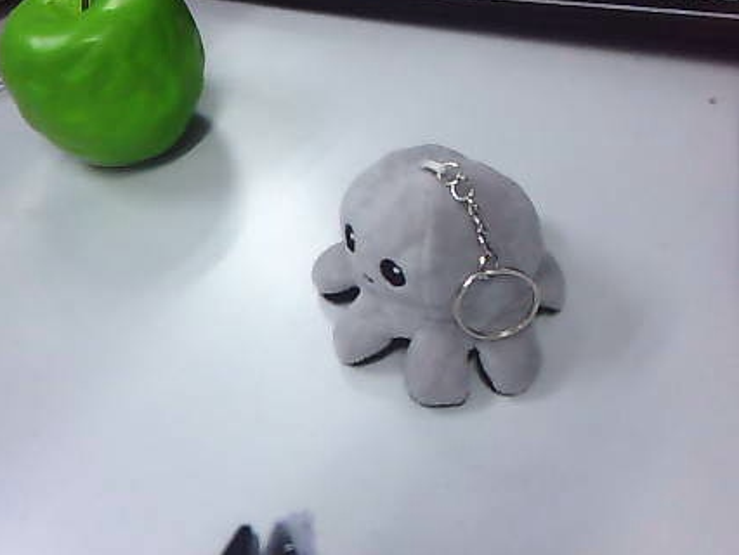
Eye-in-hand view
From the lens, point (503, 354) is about 24 centimetres away.
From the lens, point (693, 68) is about 34 centimetres away.
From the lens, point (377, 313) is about 25 centimetres away.
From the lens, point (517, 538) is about 22 centimetres away.
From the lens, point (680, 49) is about 35 centimetres away.
